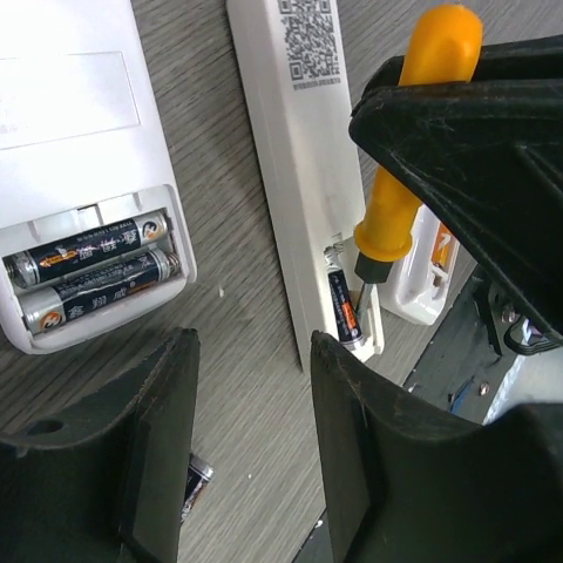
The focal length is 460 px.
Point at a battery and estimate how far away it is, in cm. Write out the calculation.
Pixel: (34, 266)
Edges: (9, 275), (166, 223)
Size in the image = sqrt((166 - 9)^2 + (275 - 223)^2) = 165 px
True size ≈ 4.3 cm
Distance = focal length * true size / size in the image = 460 * 4.3 / 165 = 12.0 cm
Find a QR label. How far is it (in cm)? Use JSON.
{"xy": [305, 18], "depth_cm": 15.2}
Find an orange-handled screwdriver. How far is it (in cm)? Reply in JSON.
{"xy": [443, 52], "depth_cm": 9.9}
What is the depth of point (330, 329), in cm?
18.2
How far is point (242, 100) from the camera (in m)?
0.16
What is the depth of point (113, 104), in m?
0.12
